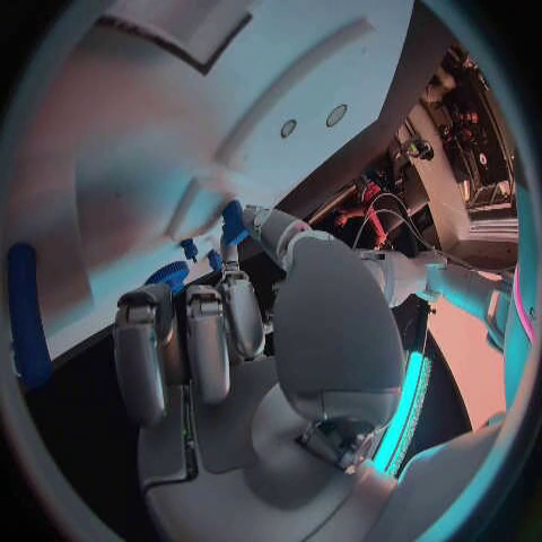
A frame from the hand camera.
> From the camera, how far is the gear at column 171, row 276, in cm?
Its depth is about 15.6 cm.
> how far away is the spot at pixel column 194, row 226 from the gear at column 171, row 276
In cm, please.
They're about 7.3 cm apart.
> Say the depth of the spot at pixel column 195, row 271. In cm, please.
25.9 cm.
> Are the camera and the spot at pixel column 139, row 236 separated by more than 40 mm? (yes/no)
yes
